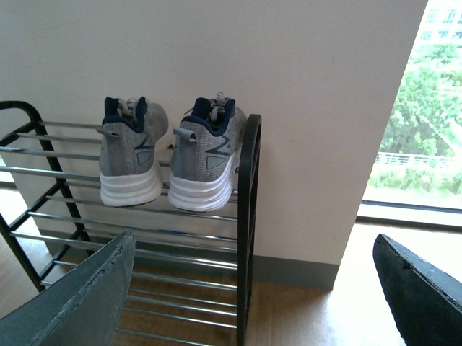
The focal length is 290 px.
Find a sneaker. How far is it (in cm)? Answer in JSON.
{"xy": [206, 156], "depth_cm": 34.7}
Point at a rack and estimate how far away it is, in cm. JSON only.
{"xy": [191, 286], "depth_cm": 82.4}
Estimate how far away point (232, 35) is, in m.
0.46
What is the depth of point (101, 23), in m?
0.47
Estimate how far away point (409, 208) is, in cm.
112.4
